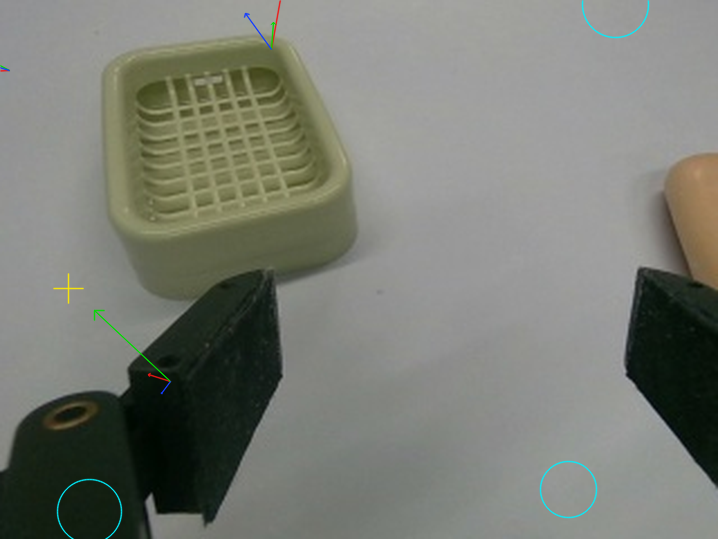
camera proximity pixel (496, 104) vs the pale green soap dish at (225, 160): The pale green soap dish at (225, 160)
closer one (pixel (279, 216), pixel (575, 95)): Pixel (279, 216)
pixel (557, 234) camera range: 20.2 centimetres
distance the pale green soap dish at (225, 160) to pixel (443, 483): 15.2 centimetres
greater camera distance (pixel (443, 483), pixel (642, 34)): Pixel (642, 34)
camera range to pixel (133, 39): 29.8 centimetres
